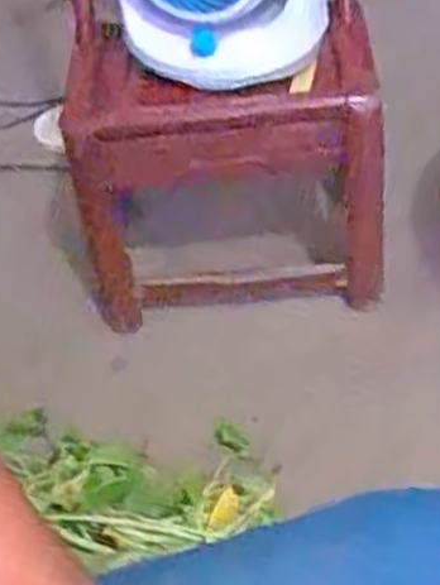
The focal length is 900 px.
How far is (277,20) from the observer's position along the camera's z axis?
989 mm

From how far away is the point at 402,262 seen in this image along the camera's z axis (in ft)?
3.59

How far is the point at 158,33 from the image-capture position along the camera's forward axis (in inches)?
41.10

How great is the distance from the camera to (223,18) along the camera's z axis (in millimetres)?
990

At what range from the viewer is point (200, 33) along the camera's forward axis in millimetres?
1010
